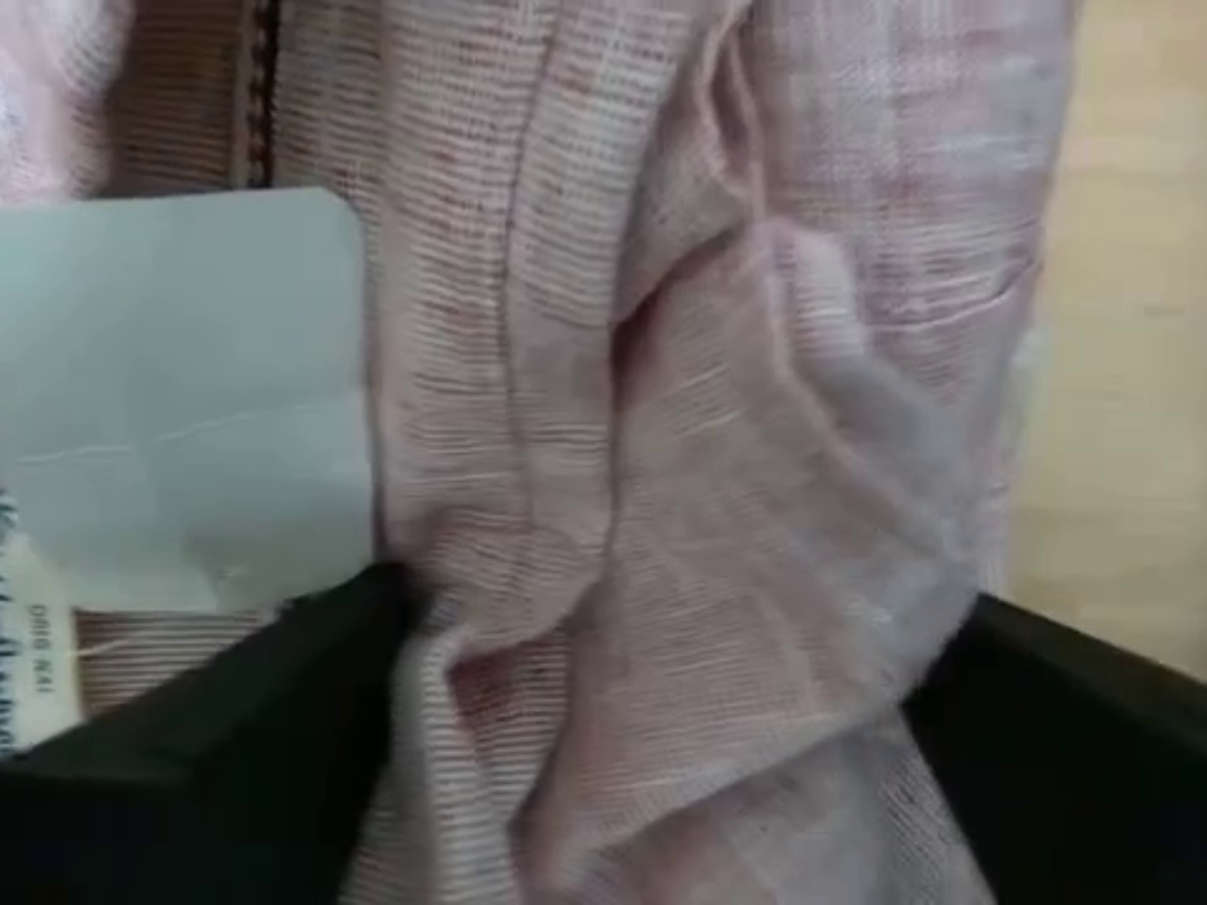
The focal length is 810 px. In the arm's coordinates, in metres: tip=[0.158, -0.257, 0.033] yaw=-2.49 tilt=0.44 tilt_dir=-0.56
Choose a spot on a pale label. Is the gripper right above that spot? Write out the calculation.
Pale label: at (154, 378)
Spot straight below the gripper: (637, 595)
Offset right in the image ≈ -0.054 m
Offset up in the image ≈ 0.027 m
Image right, in the arm's axes = (cos(yaw), sin(yaw)) = (cos(-2.49), sin(-2.49)) = (-0.795, -0.606)
Image up, in the arm's axes = (-sin(yaw), cos(yaw)) = (0.606, -0.795)
Move = offset right × image right + offset up × image up = -0.054 × (-0.795, -0.606) + 0.027 × (0.606, -0.795) = (0.059, 0.011) m
New position = tip + move = (0.158, -0.257) + (0.059, 0.011) = (0.217, -0.246) m
Length of the move = √(0.059² + 0.011²) = 0.060 m
Lined up (within 0.02 m)? 0.060 ≥ 0.02, so no
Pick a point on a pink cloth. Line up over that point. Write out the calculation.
Pink cloth: at (707, 378)
Spot straight below the gripper: (637, 595)
Offset right in the image ≈ 0.009 m
Offset up in the image ≈ 0.026 m
Image right, in the arm's axes = (cos(yaw), sin(yaw)) = (cos(-2.49), sin(-2.49)) = (-0.795, -0.606)
Image up, in the arm's axes = (-sin(yaw), cos(yaw)) = (0.606, -0.795)
Move = offset right × image right + offset up × image up = 0.009 × (-0.795, -0.606) + 0.026 × (0.606, -0.795) = (0.009, -0.026) m
New position = tip + move = (0.158, -0.257) + (0.009, -0.026) = (0.167, -0.283) m
Length of the move = √(0.009² + (-0.026)²) = 0.028 m
Lined up before the move (within 0.02 m)? 0.028 ≥ 0.02, so no
